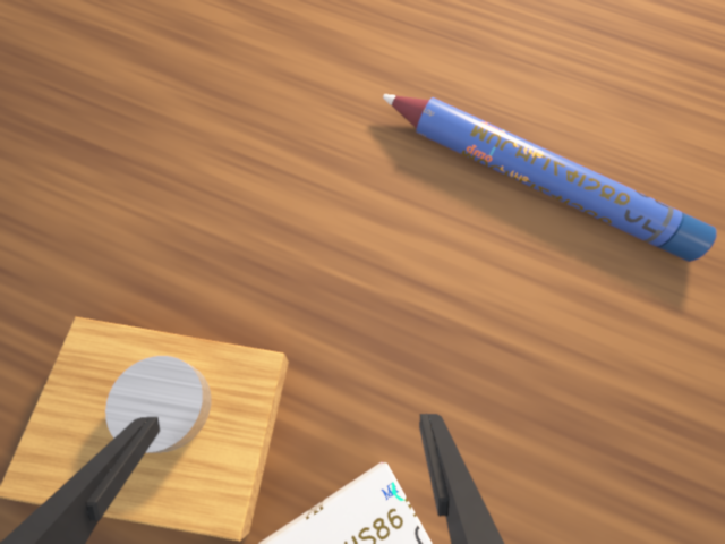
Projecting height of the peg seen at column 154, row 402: 10 mm
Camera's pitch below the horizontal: 67°
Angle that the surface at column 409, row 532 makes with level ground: 0°
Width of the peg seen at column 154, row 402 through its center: 27 mm
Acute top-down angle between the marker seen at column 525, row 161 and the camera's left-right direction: 29°
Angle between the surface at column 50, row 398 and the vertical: 90°
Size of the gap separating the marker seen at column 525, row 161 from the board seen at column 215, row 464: 114 mm
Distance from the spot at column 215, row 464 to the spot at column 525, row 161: 161 mm
